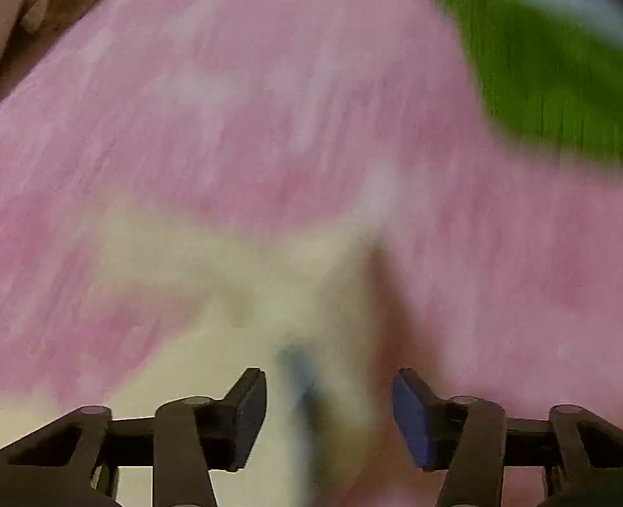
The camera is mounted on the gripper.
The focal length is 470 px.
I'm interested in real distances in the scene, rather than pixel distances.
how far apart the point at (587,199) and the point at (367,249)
11.9 centimeters.
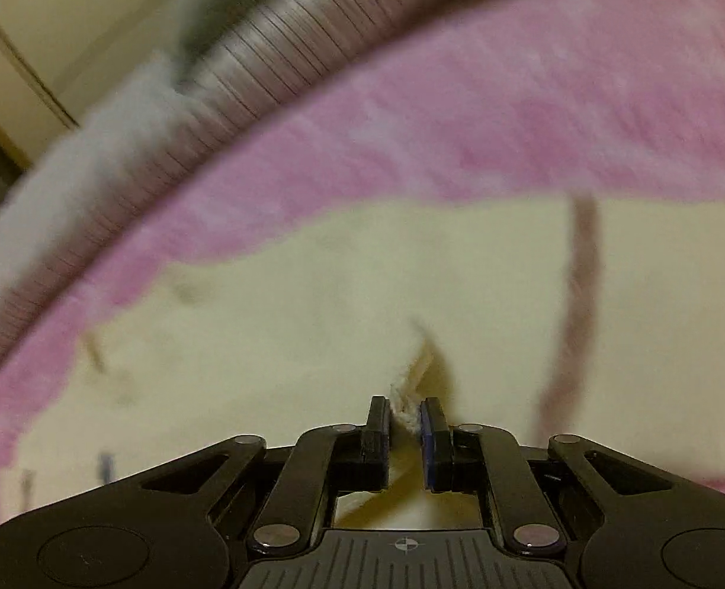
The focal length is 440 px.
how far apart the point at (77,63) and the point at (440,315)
198.5 centimeters.
